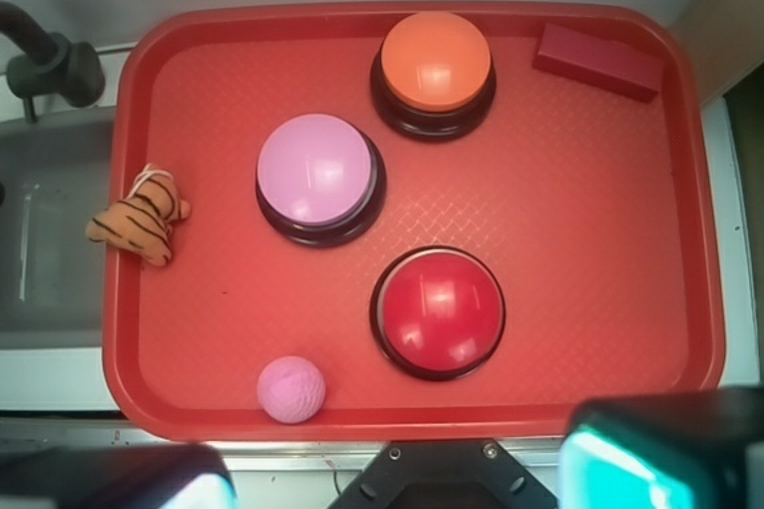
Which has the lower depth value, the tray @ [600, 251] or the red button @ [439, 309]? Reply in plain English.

It's the red button.

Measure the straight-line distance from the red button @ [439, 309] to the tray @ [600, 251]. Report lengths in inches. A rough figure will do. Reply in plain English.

Close to 5 inches.

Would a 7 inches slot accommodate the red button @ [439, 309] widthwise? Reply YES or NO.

YES

